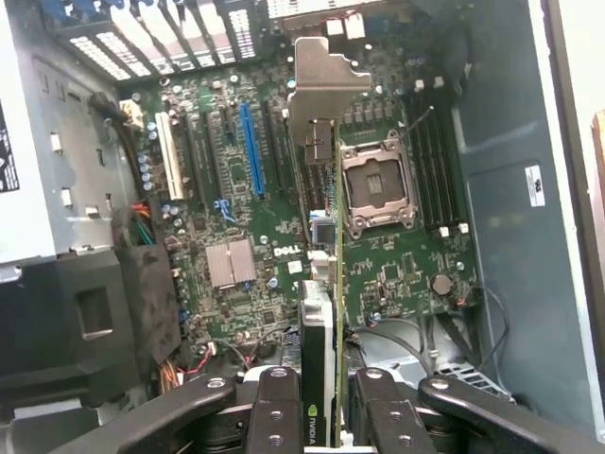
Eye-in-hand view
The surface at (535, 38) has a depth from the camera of 23.3 cm.
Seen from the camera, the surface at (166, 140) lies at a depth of 36.2 cm.
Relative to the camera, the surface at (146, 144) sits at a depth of 37.2 cm.
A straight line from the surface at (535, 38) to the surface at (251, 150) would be 24.3 cm long.
